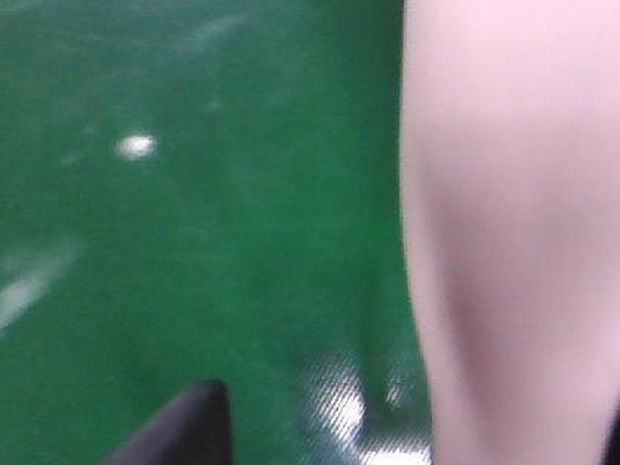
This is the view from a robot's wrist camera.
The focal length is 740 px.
Query: Gripper needs to go left or right to reach the glossy green conveyor?
A. right B. left
Result: B
Query: How much farther forward along the tool axis is the glossy green conveyor than the fingertips?
A. 8.5 centimetres B. 16.8 centimetres C. 33.2 centimetres D. 4.3 centimetres
Result: D
